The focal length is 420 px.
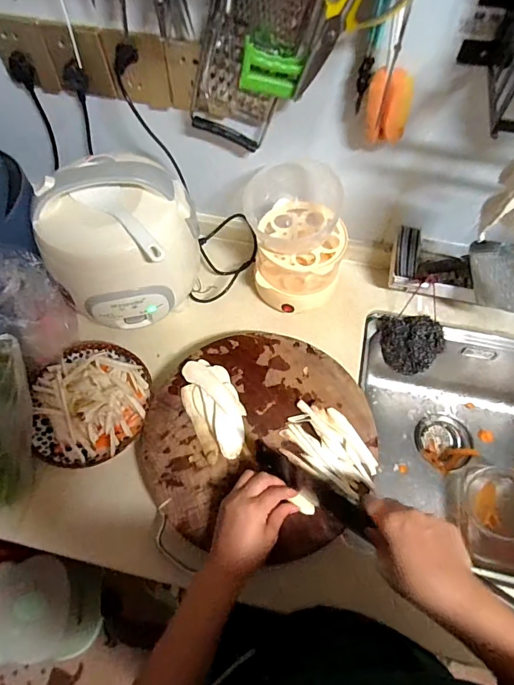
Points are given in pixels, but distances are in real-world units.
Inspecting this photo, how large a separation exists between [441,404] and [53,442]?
722 mm

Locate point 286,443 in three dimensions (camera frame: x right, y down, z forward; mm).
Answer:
(41, 141, 582)

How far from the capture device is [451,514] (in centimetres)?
77.3

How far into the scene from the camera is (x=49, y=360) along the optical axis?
629 millimetres

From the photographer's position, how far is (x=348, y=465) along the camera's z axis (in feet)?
1.83

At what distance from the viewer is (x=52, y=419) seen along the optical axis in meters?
0.61

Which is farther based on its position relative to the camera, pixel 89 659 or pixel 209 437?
pixel 89 659

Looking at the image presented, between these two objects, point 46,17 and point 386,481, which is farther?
point 386,481

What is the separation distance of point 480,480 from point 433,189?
20.23 inches

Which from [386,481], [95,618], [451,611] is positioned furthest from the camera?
[95,618]

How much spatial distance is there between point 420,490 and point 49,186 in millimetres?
789

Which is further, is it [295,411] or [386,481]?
[386,481]

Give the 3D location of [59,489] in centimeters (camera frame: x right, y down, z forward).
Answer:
(-27.6, 20.5, 58.6)

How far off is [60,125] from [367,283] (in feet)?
1.90

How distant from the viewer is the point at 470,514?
0.72 metres

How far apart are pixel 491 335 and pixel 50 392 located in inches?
28.29

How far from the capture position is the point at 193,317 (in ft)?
2.46

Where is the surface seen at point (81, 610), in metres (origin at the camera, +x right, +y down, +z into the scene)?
(-0.469, 0.718, 1.123)

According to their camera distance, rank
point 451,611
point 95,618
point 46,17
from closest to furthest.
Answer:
1. point 451,611
2. point 46,17
3. point 95,618

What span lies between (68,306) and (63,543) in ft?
1.12

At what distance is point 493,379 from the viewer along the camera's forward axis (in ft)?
2.77

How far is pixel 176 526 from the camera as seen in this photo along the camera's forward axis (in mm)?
530

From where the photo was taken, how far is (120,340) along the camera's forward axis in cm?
73.0
